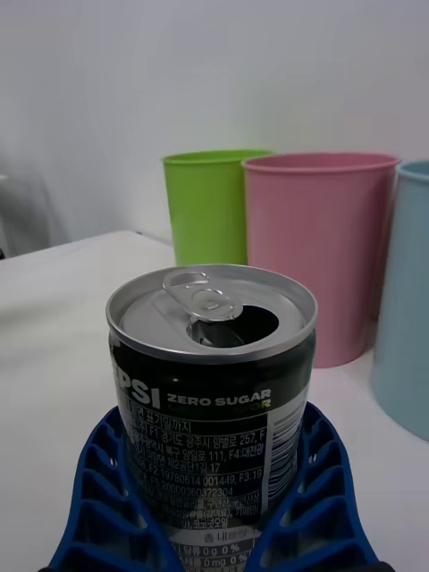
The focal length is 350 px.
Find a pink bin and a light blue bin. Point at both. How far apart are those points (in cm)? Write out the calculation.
Pink bin: pixel (330, 225), depth ≈ 32.8 cm
Light blue bin: pixel (401, 360), depth ≈ 30.7 cm
Difference in the image plane ≈ 13.5 cm
Depth difference = 32.8 - 30.7 = 2.1 cm
Straight-line distance = √(difference in the image plane² + depth difference²) = √(13.5² + 2.1²) = 13.7 cm
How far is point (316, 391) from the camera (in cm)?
37.1
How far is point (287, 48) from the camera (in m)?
0.454
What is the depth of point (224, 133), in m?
0.586
